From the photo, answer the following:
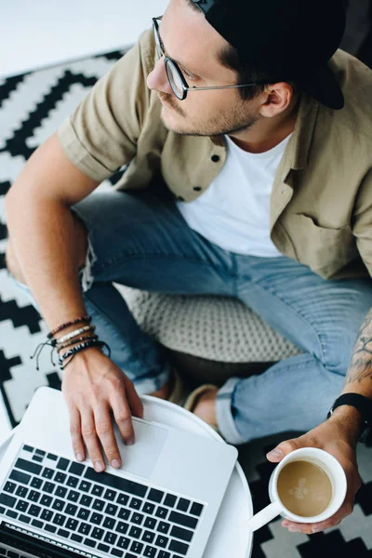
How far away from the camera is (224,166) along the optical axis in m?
1.18

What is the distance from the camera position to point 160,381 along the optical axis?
1453 mm

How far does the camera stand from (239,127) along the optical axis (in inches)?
41.3

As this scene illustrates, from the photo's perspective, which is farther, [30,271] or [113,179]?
[113,179]

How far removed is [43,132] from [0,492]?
134 cm

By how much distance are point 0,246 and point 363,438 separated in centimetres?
125

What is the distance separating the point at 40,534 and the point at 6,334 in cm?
79

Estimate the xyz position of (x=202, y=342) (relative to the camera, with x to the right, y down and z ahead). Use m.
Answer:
(0.04, 0.17, 1.48)

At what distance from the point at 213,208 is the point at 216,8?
516 millimetres

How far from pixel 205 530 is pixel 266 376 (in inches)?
18.9

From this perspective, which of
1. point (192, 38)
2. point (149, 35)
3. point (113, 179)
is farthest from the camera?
point (113, 179)

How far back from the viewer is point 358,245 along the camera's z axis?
118 cm

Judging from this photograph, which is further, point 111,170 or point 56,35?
point 56,35

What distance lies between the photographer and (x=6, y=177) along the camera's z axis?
1864mm

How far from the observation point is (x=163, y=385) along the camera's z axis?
1.46 m

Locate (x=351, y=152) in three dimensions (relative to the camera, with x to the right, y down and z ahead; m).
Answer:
(0.31, -0.24, 1.05)

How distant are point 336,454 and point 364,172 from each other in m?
0.52

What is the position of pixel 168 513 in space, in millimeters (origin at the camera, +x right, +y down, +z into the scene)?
(-29, 401, 944)

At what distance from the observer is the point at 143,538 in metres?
0.93

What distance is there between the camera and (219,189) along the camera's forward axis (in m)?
1.22

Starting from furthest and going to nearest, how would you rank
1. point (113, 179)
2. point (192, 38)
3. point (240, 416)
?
point (113, 179) > point (240, 416) > point (192, 38)

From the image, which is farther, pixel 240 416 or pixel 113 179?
pixel 113 179

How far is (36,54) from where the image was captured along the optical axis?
2096mm
